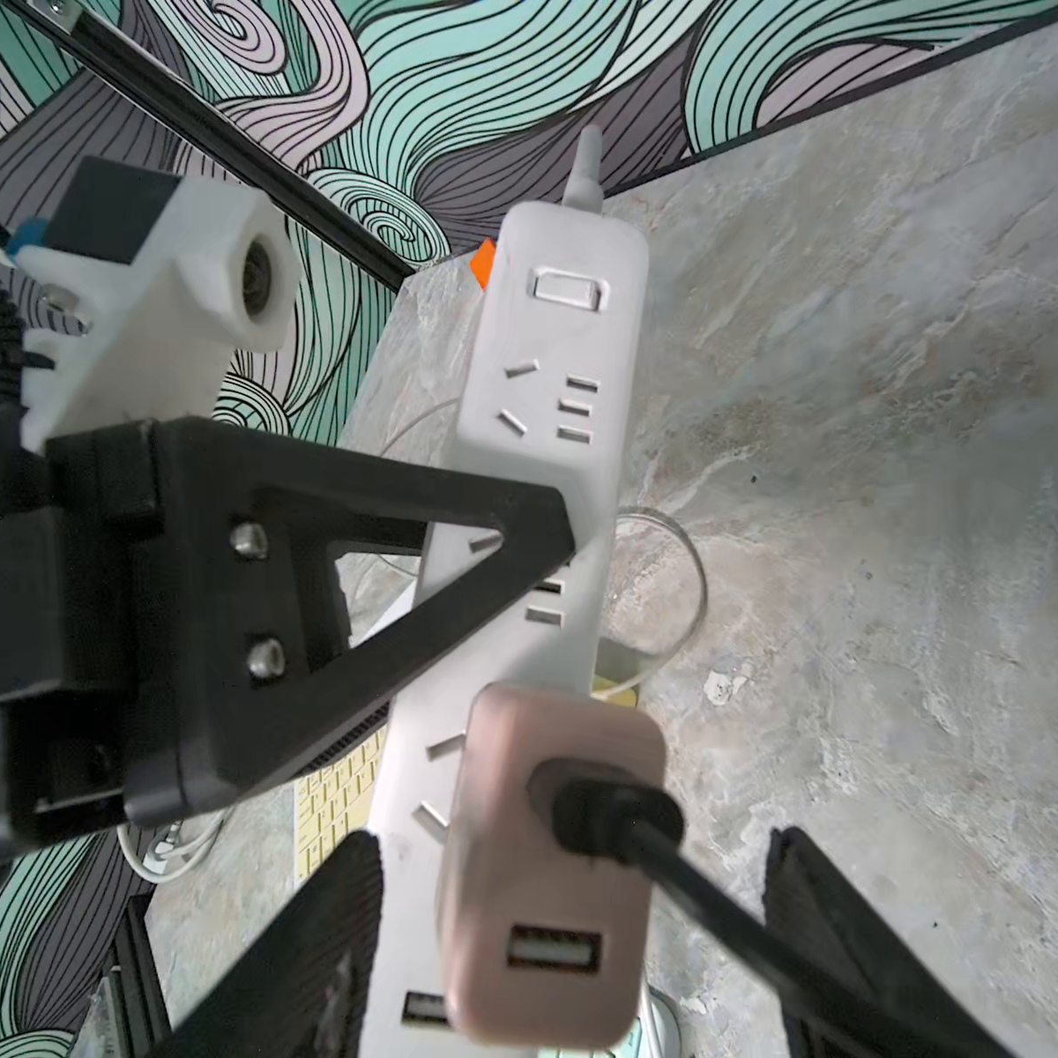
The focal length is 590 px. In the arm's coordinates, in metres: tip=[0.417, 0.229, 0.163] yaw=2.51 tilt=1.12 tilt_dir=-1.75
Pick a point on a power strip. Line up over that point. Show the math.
Power strip: at (551, 387)
Going straight down, the gripper lands at: (564, 862)
Offset right in the image ≈ -0.007 m
Offset up in the image ≈ 0.096 m
Image right, in the arm's axes = (cos(yaw), sin(yaw)) = (cos(2.51), sin(2.51)) = (-0.807, 0.590)
Image up, in the arm's axes = (-sin(yaw), cos(yaw)) = (-0.590, -0.807)
Move = offset right × image right + offset up × image up = -0.007 × (-0.807, 0.590) + 0.096 × (-0.590, -0.807) = (-0.051, -0.082) m
New position = tip + move = (0.417, 0.229) + (-0.051, -0.082) = (0.366, 0.147) m
Length of the move = √((-0.051)² + (-0.082)²) = 0.097 m
Lined up to begin with (within 0.02 m)? 0.097 ≥ 0.02, so no
